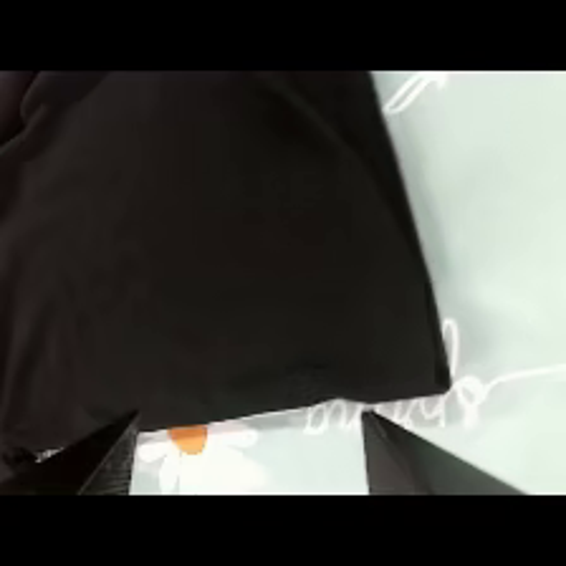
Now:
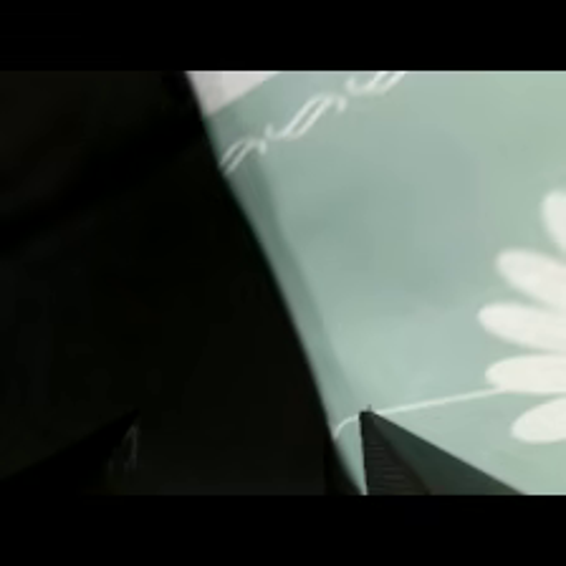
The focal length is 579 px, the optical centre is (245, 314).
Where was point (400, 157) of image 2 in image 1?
out of view
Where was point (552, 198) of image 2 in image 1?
out of view
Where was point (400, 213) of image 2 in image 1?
out of view
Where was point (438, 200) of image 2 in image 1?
out of view
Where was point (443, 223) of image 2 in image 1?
out of view
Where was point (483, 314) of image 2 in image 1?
out of view
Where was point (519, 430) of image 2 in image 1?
out of view
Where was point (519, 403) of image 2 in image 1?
out of view
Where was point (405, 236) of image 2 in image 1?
out of view
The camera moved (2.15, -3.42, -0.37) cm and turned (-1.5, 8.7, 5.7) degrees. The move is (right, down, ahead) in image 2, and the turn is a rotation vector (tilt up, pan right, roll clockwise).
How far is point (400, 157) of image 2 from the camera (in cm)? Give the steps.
Same point in image 1: out of view, so can't triangulate
Depth by eye ≈ 19.8 cm
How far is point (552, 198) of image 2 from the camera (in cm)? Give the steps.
Same point in image 1: out of view, so can't triangulate
Depth by eye ≈ 17.8 cm
